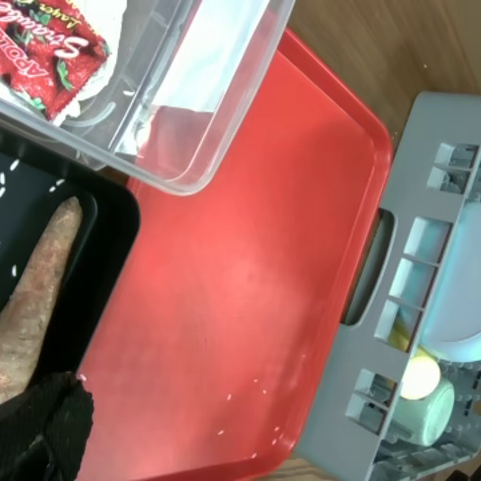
In the gripper's forward direction, the gap from the tips to the red wrapper measures 6.6in.
In the gripper's forward direction, the gap from the tips to the red tray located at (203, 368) measures 8.8in.
In the gripper's forward direction, the gap from the tips to the brown stick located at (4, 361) measures 4.4in.
Getting the TCP in line with the red wrapper takes 5.1in left and 2.6in up.
Lining my fingers up with the brown stick takes a sideways move of 6.4in left.
